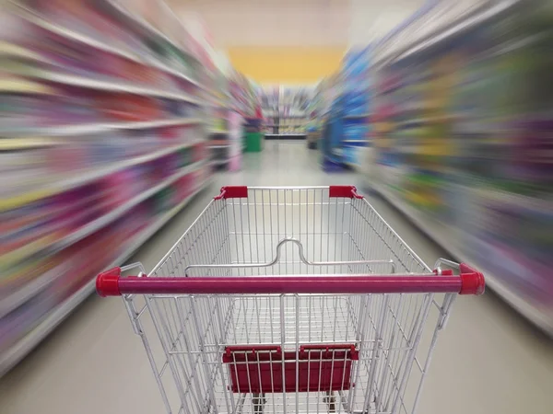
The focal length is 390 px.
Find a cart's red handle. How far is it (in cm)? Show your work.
Pixel: (295, 283)
Endpoints: (96, 286), (483, 283)
Span in the image = √((483 − 96)² + (286 − 283)²) = 387 px
Real span ≈ 56.0 cm
Distance from the camera = focal length × real span ÷ span in the image = 390 × 56.0 ÷ 387 = 56.4 cm
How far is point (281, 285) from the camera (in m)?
0.568
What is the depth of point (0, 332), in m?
0.841
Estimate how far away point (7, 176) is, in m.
0.838
